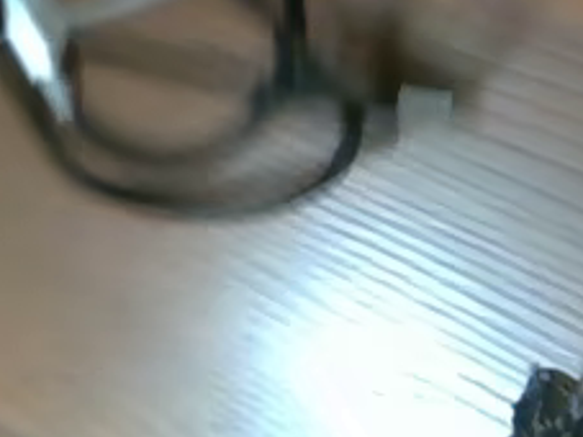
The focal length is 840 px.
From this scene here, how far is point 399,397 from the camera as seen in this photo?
215 millimetres

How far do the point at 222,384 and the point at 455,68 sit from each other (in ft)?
0.359

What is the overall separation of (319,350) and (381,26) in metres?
0.085

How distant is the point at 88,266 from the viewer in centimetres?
25.1

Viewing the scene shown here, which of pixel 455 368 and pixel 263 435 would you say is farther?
pixel 263 435

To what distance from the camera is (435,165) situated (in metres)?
0.197

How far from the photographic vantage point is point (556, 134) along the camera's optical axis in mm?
184

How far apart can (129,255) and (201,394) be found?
4.5 centimetres

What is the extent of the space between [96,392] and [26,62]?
4.12 inches

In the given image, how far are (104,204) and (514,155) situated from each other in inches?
4.66

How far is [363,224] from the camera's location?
0.684 feet

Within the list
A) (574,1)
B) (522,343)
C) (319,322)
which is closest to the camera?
(574,1)

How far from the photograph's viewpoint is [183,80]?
0.222 m

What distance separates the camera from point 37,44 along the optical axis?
24.2 centimetres

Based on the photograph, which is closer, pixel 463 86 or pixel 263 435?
pixel 463 86

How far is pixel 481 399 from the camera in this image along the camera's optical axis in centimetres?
20.5

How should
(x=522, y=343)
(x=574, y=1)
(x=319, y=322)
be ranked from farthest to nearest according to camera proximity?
(x=319, y=322) > (x=522, y=343) > (x=574, y=1)

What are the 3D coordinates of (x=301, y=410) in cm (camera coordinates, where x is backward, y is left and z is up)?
(-22.9, -0.2, -5.1)

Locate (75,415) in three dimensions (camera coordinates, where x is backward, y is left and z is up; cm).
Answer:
(-26.7, 7.0, -6.3)

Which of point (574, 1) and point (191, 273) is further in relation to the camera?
point (191, 273)

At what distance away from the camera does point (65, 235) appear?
0.253m

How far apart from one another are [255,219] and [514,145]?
0.227ft

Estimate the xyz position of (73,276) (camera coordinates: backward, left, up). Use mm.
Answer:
(-255, 68, -18)
